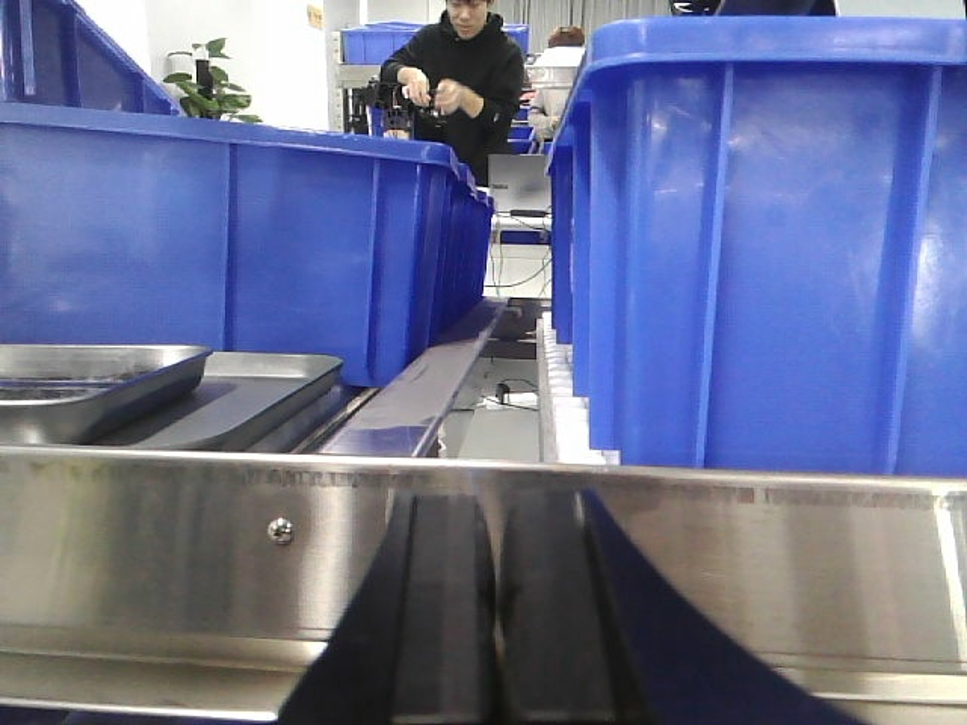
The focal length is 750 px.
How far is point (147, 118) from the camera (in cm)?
50.8
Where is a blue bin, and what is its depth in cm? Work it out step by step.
Location: (242, 240)
Endpoints: (226, 349), (249, 125)
Apparent size = sqrt((249 - 226)^2 + (349 - 125)^2) = 225 px
True size ≈ 15.6 cm
Depth = focal length * true size / apparent size = 750 * 15.6 / 225 = 52.0 cm
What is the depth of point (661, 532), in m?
0.266
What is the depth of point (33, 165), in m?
0.521
